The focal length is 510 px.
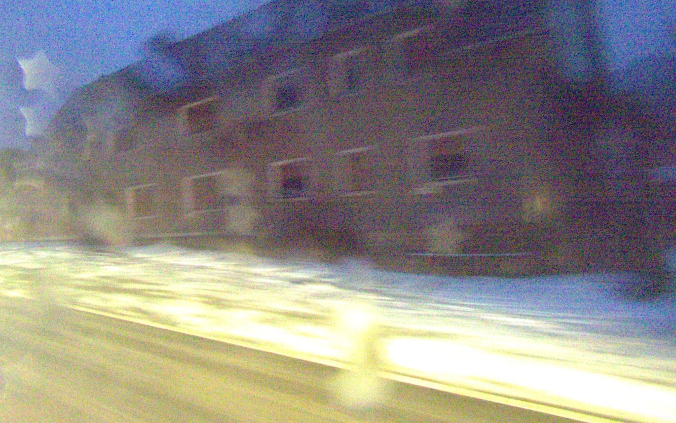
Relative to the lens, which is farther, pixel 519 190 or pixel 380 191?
pixel 380 191

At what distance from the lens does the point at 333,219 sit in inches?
616

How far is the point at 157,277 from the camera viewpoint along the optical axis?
438 inches

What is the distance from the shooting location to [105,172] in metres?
23.0

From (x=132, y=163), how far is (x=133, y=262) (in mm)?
9050

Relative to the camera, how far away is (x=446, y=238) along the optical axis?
1329cm

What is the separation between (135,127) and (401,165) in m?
13.1

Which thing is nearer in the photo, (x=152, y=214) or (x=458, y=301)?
(x=458, y=301)

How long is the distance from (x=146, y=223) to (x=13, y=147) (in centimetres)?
2501

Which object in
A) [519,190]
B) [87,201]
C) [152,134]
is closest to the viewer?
[519,190]

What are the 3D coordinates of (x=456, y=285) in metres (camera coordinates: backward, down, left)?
(-10.42, 1.44, -2.32)

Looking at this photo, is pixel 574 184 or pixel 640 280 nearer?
pixel 640 280

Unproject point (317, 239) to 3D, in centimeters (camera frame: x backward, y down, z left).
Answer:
(-1608, 86, 67)

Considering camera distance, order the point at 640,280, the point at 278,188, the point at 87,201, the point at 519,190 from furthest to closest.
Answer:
the point at 87,201 > the point at 278,188 > the point at 519,190 > the point at 640,280

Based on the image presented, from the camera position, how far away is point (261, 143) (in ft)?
57.1

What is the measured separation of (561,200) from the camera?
11.5 meters

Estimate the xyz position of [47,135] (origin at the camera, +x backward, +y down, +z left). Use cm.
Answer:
(-2741, -430, 1681)

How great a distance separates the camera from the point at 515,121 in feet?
42.0

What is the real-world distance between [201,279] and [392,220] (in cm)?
597

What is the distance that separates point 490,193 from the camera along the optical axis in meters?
13.2

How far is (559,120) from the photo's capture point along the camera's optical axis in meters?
13.8

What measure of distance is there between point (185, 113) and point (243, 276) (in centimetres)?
1066

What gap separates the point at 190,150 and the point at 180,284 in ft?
33.4
